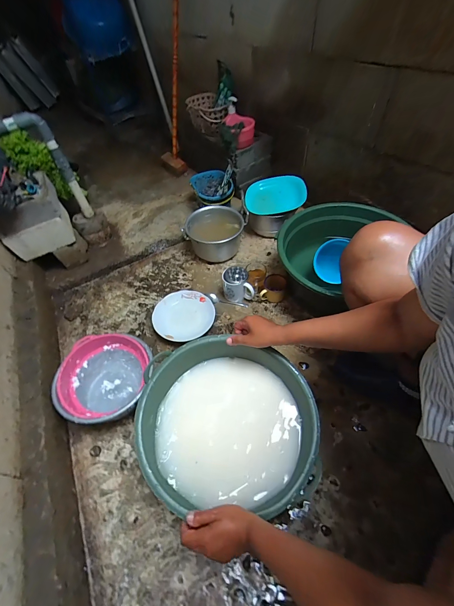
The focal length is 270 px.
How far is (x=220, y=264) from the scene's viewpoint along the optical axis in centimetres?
102.5

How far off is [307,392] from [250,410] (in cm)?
13.3

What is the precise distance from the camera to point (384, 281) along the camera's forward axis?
1.500 feet

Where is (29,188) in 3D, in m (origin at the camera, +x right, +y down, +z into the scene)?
(-0.618, -0.358, 0.842)

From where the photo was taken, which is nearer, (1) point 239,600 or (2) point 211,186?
(1) point 239,600

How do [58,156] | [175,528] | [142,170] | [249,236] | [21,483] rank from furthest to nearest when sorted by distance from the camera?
[142,170] → [249,236] → [58,156] → [175,528] → [21,483]

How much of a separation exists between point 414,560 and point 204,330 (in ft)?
2.212

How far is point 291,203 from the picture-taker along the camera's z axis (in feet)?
3.292

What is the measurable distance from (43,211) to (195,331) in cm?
60.3

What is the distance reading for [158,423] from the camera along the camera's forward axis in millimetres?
595

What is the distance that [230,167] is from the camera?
105.3 cm

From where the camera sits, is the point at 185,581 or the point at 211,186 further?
the point at 211,186

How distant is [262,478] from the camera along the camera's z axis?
517 millimetres

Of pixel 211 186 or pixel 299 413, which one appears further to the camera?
pixel 211 186

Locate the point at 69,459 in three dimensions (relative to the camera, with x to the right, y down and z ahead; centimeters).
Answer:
(-36.1, 36.0, 61.7)

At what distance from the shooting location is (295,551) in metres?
0.352

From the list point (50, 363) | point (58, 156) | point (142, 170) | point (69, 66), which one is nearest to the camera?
point (50, 363)

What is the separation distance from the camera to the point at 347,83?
31.30 inches

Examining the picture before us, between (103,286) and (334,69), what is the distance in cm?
101.5

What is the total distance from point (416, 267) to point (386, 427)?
489 mm

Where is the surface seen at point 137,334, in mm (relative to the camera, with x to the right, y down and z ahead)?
(-284, 102, 855)

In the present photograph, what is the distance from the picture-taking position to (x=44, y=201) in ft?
2.704

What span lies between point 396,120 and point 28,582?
1245 mm
